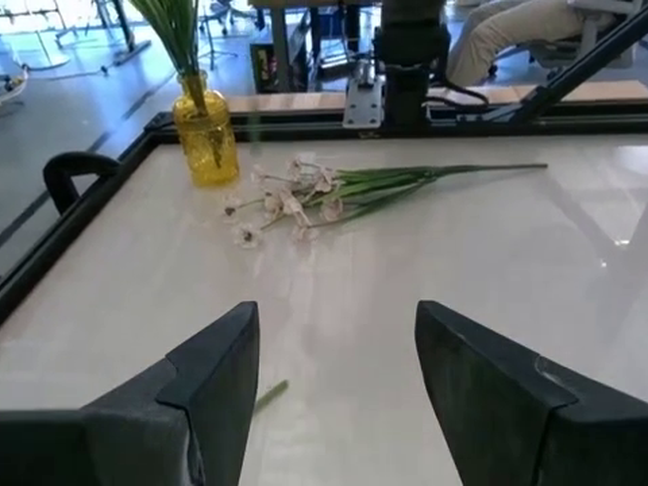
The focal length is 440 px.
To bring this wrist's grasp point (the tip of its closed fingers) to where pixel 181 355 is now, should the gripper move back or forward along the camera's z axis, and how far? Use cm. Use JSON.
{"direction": "back", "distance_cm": 3.5}

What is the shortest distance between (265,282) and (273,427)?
139 mm

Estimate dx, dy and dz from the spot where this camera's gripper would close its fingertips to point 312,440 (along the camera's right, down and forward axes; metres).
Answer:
(-0.011, 0.105, 0.164)

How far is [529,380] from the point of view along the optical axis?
0.068 meters

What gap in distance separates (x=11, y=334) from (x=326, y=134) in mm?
433

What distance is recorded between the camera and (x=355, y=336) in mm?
338

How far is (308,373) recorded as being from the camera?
0.314 metres

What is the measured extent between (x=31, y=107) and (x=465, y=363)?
4.059 m

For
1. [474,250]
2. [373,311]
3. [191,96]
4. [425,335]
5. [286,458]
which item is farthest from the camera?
[191,96]

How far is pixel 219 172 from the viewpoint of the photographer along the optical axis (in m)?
0.517

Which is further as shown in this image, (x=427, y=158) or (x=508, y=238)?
(x=427, y=158)

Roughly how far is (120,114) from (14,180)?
937mm

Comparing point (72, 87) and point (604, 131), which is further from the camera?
point (72, 87)

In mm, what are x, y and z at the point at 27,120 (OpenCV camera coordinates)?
(-2175, -896, 3054)

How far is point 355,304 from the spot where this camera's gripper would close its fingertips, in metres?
0.258

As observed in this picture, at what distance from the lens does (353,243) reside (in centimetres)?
42.9

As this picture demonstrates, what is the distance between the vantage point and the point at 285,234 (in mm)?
446

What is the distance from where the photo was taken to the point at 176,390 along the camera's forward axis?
6.2cm

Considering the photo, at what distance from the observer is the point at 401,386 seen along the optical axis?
0.302 m

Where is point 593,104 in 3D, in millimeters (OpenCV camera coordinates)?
(357, -184, 600)

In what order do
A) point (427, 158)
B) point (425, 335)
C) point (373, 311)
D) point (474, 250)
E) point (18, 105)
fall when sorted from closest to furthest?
1. point (425, 335)
2. point (373, 311)
3. point (474, 250)
4. point (427, 158)
5. point (18, 105)

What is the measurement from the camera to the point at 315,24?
112.20 inches

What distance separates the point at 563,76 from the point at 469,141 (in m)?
0.130

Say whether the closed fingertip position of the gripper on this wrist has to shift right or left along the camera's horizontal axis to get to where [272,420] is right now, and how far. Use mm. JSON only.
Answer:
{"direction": "left", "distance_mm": 38}

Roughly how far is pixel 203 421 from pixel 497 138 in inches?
23.43

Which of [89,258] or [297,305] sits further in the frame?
[89,258]

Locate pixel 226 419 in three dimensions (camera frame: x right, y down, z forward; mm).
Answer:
(-17, 31, 75)
